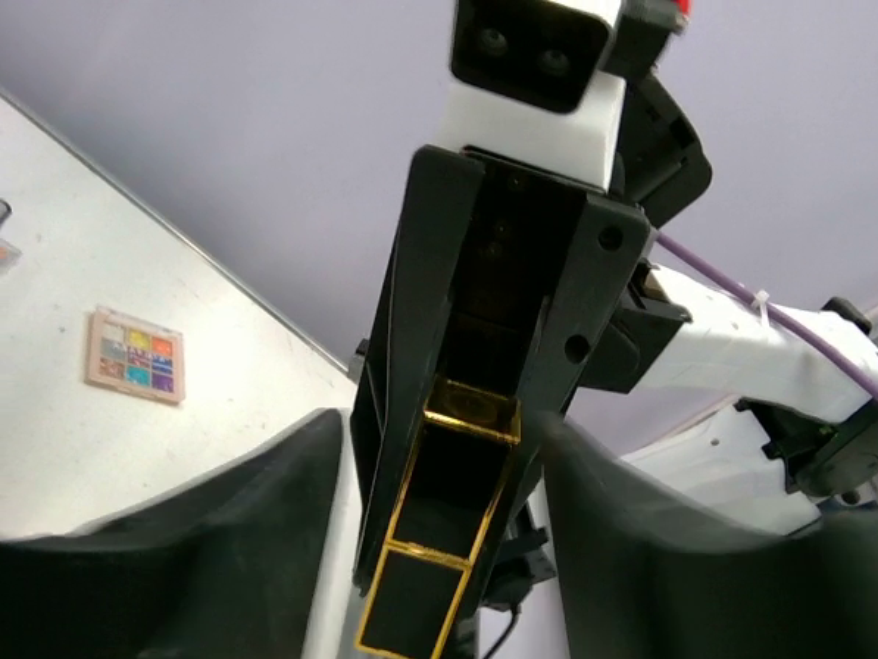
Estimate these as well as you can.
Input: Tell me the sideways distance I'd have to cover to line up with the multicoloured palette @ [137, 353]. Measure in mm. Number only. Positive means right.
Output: -255
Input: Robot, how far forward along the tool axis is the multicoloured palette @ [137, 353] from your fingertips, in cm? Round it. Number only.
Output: 21
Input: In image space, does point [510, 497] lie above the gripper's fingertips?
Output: no
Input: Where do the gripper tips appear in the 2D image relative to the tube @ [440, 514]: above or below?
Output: above
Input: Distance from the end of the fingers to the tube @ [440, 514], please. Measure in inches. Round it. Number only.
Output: 1
